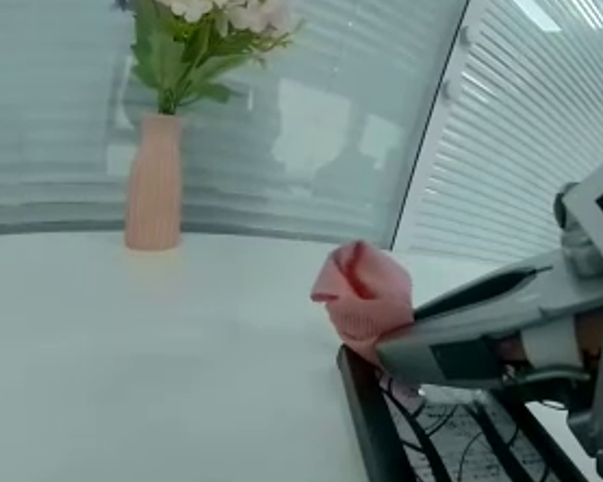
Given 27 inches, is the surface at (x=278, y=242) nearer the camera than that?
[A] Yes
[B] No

[A] Yes

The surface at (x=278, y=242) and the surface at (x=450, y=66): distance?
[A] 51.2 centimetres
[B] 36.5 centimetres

[B] 36.5 centimetres

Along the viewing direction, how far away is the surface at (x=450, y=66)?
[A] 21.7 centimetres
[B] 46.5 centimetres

[B] 46.5 centimetres

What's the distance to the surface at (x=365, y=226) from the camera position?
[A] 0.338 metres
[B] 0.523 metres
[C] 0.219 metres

[B] 0.523 metres

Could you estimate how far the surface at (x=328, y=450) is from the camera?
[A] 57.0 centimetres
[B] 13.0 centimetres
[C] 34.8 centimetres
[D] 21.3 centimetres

[B] 13.0 centimetres

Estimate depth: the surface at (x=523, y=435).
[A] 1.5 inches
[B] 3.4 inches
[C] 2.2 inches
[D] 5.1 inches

[D] 5.1 inches

